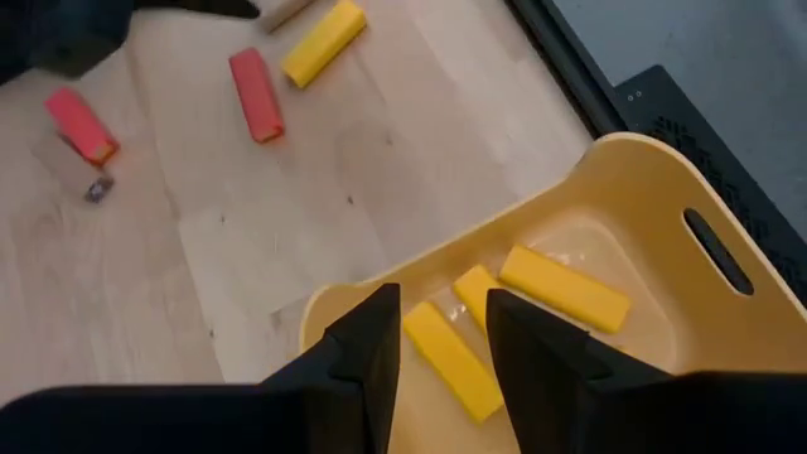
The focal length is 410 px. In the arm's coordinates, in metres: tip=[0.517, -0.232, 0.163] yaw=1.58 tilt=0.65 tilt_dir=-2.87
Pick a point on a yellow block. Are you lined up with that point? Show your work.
Yellow block: pixel (337, 29)
Spot straight below the gripper: (471, 323)
Error right in the image ≈ -0.092 m
Error up in the image ≈ 0.219 m
Image right, in the arm's axes = (cos(yaw), sin(yaw)) = (cos(1.58), sin(1.58)) = (-0.009, 1.000)
Image up, in the arm's axes = (-sin(yaw), cos(yaw)) = (-1.000, -0.009)
Move = error right × image right + error up × image up = -0.092 × (-0.009, 1.000) + 0.219 × (-1.000, -0.009) = (-0.218, -0.094) m
Goal = tip + move = (0.517, -0.232) + (-0.218, -0.094) = (0.299, -0.326) m
Length of the move = √((-0.218)² + (-0.094)²) = 0.237 m
Lined up (within 0.02 m)? 0.237 ≥ 0.02, so no
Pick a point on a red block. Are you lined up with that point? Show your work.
Red block: pixel (250, 73)
Spot straight below the gripper: (471, 323)
Error right in the image ≈ -0.160 m
Error up in the image ≈ 0.187 m
Image right, in the arm's axes = (cos(yaw), sin(yaw)) = (cos(1.58), sin(1.58)) = (-0.009, 1.000)
Image up, in the arm's axes = (-sin(yaw), cos(yaw)) = (-1.000, -0.009)
Move = error right × image right + error up × image up = -0.160 × (-0.009, 1.000) + 0.187 × (-1.000, -0.009) = (-0.186, -0.162) m
Goal = tip + move = (0.517, -0.232) + (-0.186, -0.162) = (0.331, -0.394) m
Length of the move = √((-0.186)² + (-0.162)²) = 0.247 m
Lined up (within 0.02 m)? 0.247 ≥ 0.02, so no
